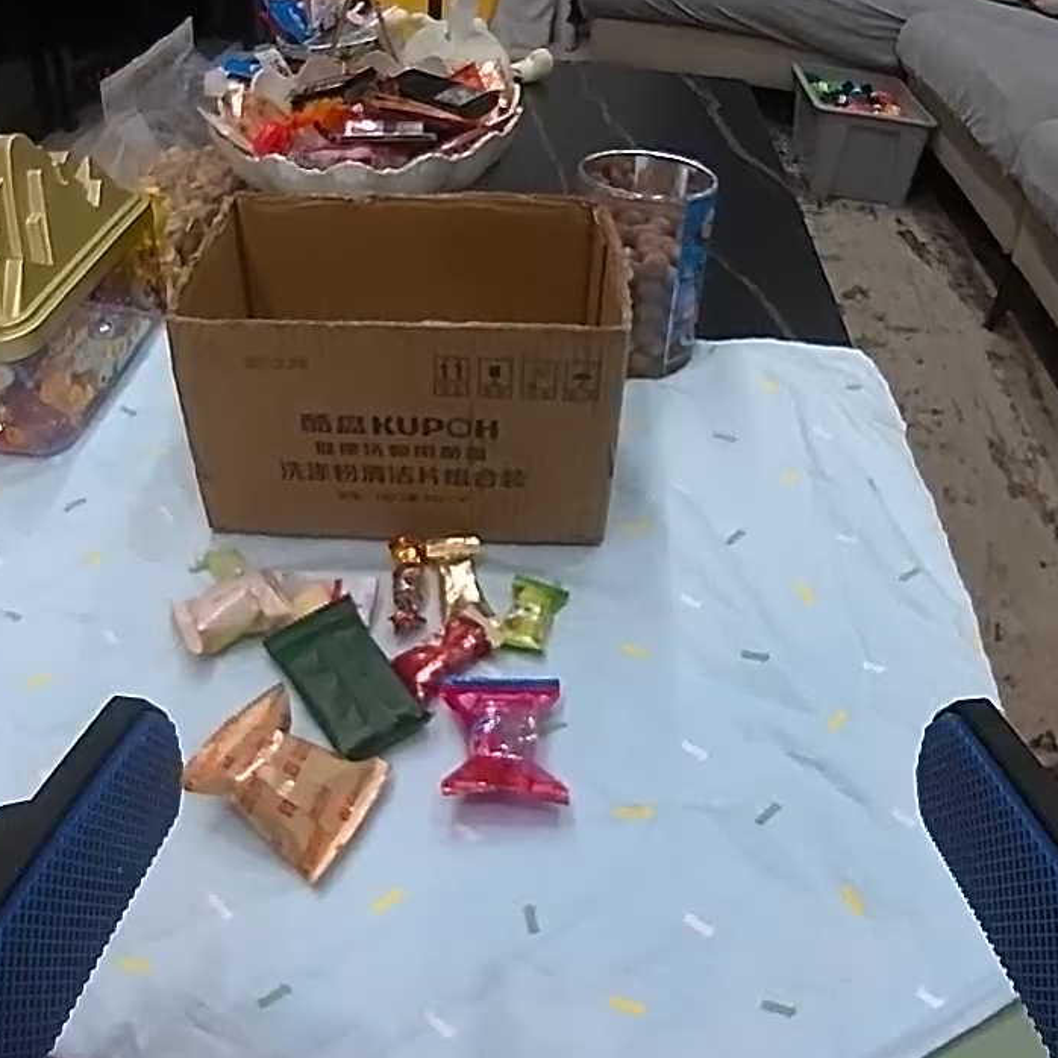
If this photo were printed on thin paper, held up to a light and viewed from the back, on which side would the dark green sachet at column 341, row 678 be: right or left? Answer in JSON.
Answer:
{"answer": "right"}
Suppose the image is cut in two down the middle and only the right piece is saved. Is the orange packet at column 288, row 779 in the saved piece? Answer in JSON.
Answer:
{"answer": "no"}
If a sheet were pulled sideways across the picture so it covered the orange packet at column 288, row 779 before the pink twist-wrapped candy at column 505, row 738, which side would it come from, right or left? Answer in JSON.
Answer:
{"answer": "left"}
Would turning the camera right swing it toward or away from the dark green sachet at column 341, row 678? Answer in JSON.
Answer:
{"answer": "away from"}
